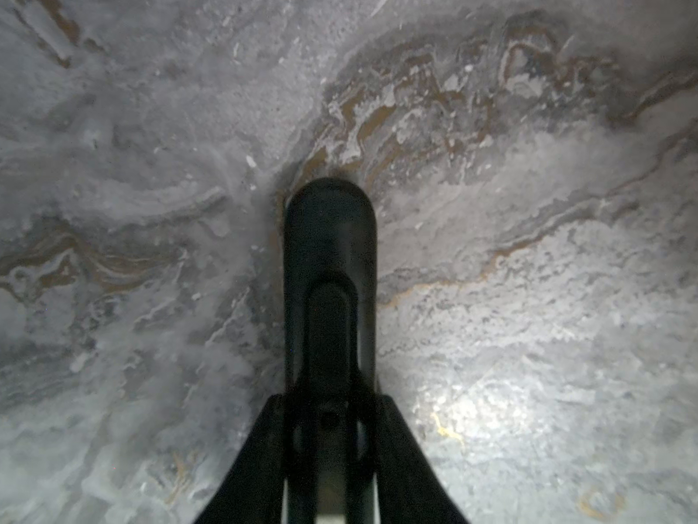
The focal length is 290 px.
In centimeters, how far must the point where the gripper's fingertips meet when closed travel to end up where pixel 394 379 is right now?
2.2

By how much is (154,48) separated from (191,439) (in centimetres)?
11.7

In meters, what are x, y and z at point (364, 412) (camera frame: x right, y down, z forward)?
(0.004, 0.037, 0.080)

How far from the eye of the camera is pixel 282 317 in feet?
0.309

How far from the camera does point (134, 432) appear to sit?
9.5 cm

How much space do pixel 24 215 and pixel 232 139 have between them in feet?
0.233

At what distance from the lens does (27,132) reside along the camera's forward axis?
0.279 feet

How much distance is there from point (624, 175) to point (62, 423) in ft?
0.644

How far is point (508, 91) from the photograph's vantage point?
0.301 ft

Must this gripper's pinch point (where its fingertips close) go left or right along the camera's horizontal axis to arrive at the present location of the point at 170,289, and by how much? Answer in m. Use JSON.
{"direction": "left", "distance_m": 0.052}

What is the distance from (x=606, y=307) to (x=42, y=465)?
19.1 cm

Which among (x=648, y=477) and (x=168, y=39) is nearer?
(x=168, y=39)

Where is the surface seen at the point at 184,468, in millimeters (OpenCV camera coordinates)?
(-55, 64, 97)

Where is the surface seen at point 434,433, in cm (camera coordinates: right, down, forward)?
(2.8, 5.2, 10.0)

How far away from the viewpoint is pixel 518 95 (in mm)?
92

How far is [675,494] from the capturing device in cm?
10.6

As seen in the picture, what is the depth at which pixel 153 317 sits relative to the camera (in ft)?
0.303

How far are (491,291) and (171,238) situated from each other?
0.104 meters

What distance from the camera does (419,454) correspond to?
2.57 inches

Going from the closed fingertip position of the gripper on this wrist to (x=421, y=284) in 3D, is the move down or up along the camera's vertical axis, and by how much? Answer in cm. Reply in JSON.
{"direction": "up", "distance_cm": 4.0}

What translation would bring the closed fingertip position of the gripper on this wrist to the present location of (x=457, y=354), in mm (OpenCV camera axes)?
(40, -18, 1)

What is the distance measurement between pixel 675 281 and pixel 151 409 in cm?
17.4

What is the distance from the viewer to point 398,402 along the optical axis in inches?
3.87
